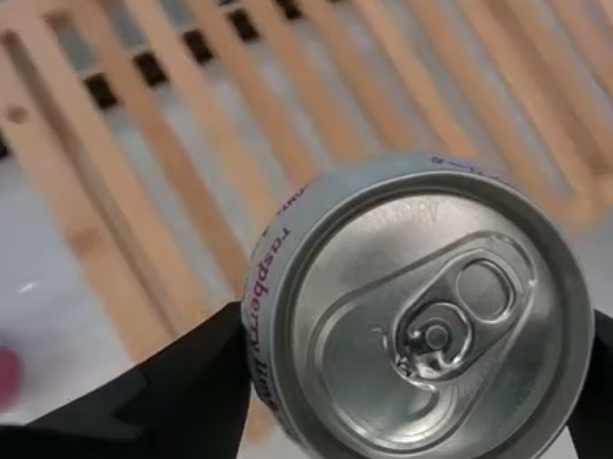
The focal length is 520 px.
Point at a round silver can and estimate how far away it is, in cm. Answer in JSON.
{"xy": [420, 315], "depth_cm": 8.2}
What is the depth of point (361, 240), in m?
0.082
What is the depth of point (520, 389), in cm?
8.4
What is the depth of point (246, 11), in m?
0.278
